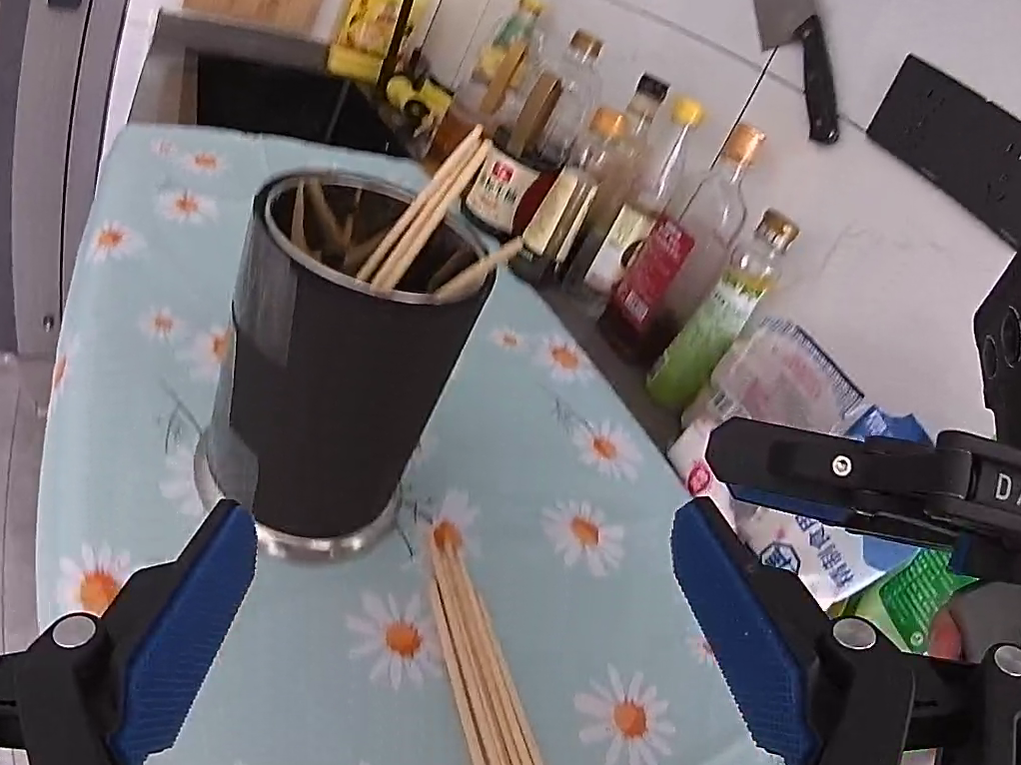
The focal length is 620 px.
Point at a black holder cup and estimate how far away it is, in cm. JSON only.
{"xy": [335, 373], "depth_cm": 23.4}
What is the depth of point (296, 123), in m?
1.085
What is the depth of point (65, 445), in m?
0.287
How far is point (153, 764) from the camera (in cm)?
18.3
